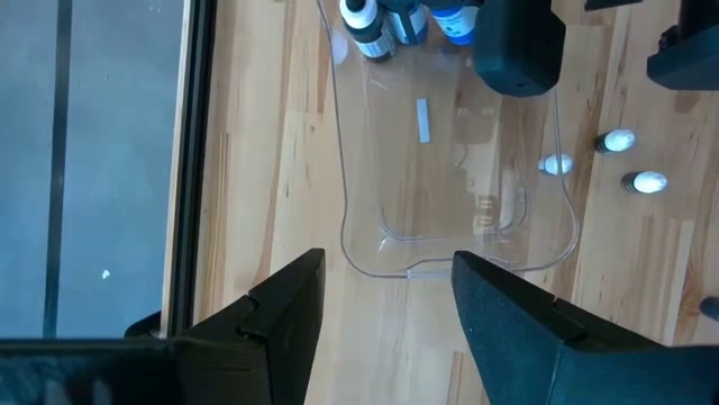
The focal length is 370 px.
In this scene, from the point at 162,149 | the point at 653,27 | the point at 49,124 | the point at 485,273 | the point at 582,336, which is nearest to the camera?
the point at 582,336

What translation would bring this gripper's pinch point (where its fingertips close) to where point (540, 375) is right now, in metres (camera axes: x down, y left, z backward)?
(0.011, -0.022, 0.044)

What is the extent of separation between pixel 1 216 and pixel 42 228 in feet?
0.773

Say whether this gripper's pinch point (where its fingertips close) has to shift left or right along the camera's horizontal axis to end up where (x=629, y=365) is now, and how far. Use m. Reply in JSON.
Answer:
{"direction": "right", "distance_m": 0.025}

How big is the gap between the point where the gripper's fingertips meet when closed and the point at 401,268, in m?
0.273

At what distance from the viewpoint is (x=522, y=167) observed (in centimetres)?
34.7

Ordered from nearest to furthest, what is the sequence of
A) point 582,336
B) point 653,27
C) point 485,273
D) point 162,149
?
1. point 582,336
2. point 485,273
3. point 653,27
4. point 162,149

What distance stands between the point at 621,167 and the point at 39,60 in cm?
214.8

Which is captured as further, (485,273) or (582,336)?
(485,273)

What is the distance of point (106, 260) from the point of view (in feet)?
5.009

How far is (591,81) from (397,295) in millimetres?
275

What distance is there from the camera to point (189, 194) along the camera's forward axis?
0.413 metres

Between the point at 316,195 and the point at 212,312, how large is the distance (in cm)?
18.9

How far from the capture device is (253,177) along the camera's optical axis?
1.351ft

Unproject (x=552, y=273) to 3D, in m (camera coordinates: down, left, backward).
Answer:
(0.064, -0.181, -0.344)

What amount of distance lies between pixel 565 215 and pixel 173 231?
41.5 centimetres

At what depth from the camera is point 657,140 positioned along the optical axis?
0.321 m

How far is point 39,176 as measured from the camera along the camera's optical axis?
159.4cm

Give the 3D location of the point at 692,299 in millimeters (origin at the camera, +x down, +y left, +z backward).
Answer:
(83, -293, -318)

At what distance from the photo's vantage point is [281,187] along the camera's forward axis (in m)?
0.404

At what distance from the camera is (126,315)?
1.511 m

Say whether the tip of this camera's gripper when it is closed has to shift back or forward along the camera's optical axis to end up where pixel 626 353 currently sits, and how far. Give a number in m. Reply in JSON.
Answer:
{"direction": "back", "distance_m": 0.062}

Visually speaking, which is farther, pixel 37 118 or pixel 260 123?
pixel 37 118

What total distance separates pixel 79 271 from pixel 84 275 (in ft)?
0.110

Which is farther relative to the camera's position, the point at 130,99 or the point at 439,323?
the point at 130,99

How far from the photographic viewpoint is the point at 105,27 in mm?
1495

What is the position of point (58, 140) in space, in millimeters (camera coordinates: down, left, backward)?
(-288, 1319, -1565)
